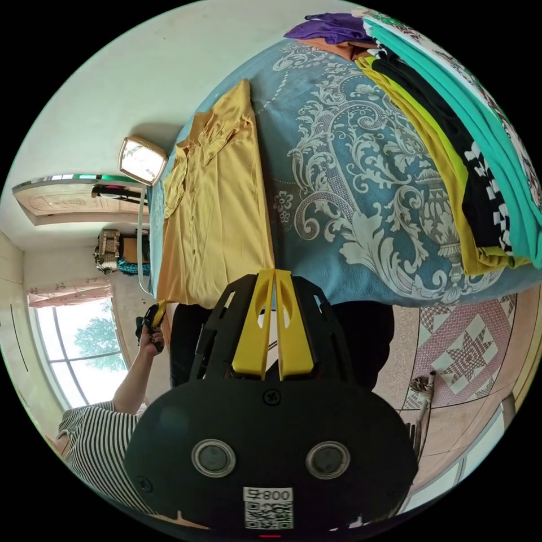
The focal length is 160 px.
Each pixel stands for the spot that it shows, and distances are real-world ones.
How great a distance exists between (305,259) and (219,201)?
242 mm

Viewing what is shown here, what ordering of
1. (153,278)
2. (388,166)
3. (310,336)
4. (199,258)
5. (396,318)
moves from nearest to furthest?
(310,336) → (388,166) → (199,258) → (396,318) → (153,278)

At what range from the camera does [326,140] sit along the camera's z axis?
16.4 cm

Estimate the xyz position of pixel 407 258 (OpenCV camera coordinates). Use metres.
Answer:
(0.132, -0.016, 0.121)

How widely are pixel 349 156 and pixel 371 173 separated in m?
0.04

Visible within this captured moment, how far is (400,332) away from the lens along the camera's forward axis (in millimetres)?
470

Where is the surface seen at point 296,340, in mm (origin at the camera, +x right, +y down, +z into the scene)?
(11, 31, 70)

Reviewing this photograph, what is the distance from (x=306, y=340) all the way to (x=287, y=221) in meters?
0.18

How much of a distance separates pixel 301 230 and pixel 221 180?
0.799ft

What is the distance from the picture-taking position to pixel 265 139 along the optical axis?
230 mm

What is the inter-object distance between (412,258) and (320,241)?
10.6cm

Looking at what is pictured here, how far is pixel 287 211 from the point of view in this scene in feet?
0.70

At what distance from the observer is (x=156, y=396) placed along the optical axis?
195.2cm

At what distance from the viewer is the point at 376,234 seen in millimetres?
140

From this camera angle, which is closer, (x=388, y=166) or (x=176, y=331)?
(x=388, y=166)

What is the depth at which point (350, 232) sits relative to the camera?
0.520ft

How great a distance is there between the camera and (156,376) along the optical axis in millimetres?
2100

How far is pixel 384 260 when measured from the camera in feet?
0.45

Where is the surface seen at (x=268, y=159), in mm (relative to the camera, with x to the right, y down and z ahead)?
(-8, -199, 230)

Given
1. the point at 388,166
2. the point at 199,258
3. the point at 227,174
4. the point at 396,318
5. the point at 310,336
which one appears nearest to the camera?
the point at 310,336

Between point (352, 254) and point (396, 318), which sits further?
point (396, 318)

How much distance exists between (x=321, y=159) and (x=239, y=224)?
176 millimetres

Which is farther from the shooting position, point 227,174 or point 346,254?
point 227,174
